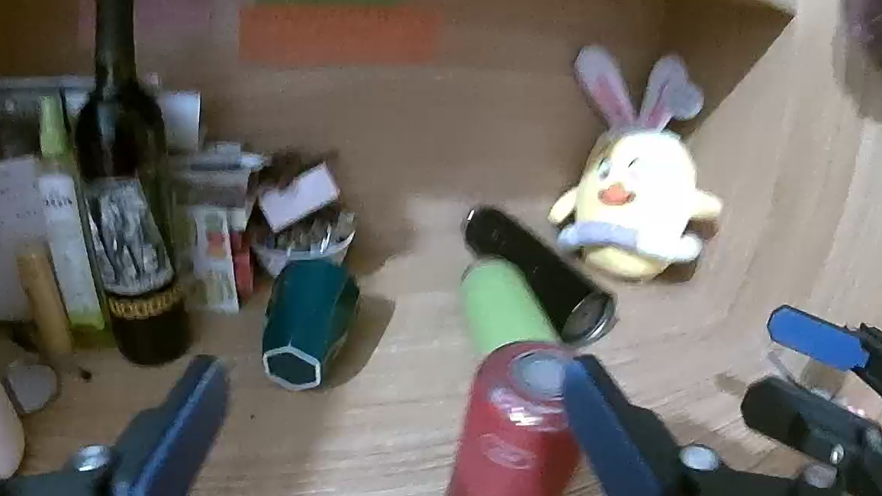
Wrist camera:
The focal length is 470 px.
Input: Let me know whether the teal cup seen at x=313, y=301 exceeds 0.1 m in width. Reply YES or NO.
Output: NO.
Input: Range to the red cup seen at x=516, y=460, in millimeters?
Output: Roughly 171 mm.
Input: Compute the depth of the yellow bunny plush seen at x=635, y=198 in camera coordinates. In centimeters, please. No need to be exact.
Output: 47 cm.
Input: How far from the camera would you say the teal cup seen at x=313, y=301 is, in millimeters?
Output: 340 mm or so.
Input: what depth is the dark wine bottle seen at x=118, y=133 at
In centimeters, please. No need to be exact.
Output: The camera is 27 cm from the dark wine bottle seen at x=118, y=133.
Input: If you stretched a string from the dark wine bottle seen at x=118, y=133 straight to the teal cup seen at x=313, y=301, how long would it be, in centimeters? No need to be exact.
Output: approx 18 cm
